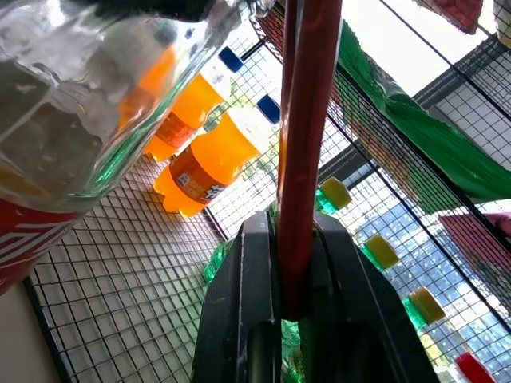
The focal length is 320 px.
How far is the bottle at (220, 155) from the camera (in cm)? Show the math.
Physical span ~ 5.6 cm
Endpoints: (201, 136), (238, 174)
Span in pixels = sqrt((238 - 201)**2 + (174 - 136)**2) = 53 px
Distance = focal length * physical span / span in pixels = 320 * 5.6 / 53 = 33.8 cm
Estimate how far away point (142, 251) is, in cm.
26.4
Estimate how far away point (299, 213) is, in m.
0.064
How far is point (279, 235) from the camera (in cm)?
6.7
